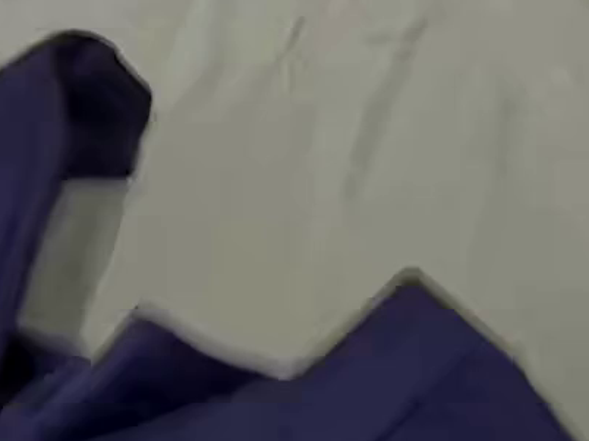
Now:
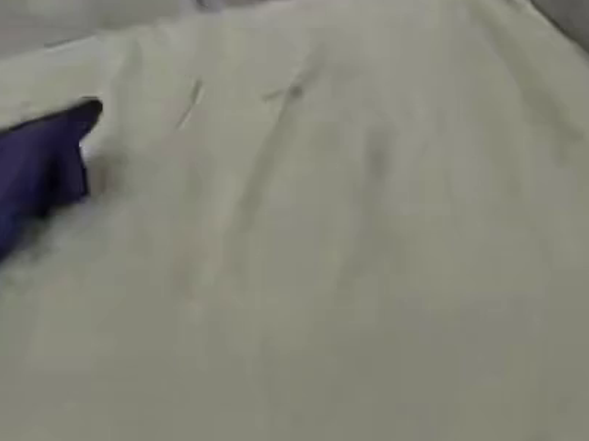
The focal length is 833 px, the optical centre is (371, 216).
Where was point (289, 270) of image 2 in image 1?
[413, 231]
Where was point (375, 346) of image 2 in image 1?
[518, 329]
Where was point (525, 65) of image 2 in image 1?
out of view
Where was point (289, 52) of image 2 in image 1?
out of view
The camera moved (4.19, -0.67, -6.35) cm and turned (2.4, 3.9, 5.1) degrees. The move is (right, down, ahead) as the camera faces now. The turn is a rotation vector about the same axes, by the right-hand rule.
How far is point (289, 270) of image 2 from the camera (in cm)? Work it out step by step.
Same point in image 1: (413, 231)
Lens distortion: small
Corrected for the turn = (413, 231) rotated by (-2.4, -3.9, -5.1) degrees = (359, 265)
Disparity in x = 359 - 289 = 70 px
Pixels from centre = 359 - 371 = -12 px
Depth = (focal length * move right - pixels from centre * move ahead) / disparity = (833 * 4.19 - (-12) * (-6.35)) / 70 = (3490.27 - 76.2) / 70 = 3414.07 / 70 = 48.8 cm
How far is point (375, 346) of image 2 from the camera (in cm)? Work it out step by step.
Same point in image 1: (518, 329)
Lens distortion: small
Corrected for the turn = (518, 329) rotated by (-2.4, -3.9, -5.1) degrees = (472, 352)
Disparity in x = 472 - 375 = 97 px
Pixels from centre = 472 - 371 = 101 px
Depth = (focal length * move right - pixels from centre * move ahead) / disparity = (833 * 4.19 - 101 * (-6.35)) / 97 = (3490.27 - (-641.35)) / 97 = 4131.62 / 97 = 42.6 cm
